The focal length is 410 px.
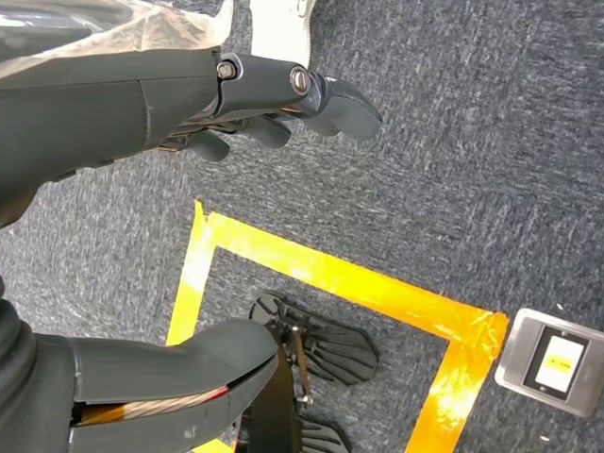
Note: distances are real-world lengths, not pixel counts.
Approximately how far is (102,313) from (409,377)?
2.199 ft

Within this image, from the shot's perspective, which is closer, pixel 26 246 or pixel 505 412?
pixel 505 412

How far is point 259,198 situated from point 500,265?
15.41 inches

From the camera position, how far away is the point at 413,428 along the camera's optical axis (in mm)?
634

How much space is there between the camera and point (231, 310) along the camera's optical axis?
75.6 centimetres

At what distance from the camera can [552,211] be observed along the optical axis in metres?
0.557

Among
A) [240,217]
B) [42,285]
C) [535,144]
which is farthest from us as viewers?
[42,285]

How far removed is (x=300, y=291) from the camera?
699mm

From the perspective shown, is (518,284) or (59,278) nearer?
(518,284)

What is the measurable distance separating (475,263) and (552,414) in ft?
0.714

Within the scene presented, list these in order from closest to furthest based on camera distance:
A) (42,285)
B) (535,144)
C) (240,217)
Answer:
(535,144), (240,217), (42,285)

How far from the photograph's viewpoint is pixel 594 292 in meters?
0.541

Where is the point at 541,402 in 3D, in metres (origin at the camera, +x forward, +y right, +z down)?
(0.564, 0.318, 0.235)

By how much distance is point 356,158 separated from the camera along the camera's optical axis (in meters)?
0.656

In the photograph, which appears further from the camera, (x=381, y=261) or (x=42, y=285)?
(x=42, y=285)

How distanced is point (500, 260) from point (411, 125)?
229 millimetres

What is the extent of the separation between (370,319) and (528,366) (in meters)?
0.218

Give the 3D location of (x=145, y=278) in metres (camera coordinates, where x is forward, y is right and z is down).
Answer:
(0.840, -0.330, 0.111)

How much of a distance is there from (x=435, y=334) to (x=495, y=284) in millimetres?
111

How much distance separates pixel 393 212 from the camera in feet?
2.090

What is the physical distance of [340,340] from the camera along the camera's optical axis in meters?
0.660

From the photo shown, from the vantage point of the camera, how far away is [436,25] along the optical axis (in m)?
0.603

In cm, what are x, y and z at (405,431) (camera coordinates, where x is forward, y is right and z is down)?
(63.9, 15.8, 31.7)
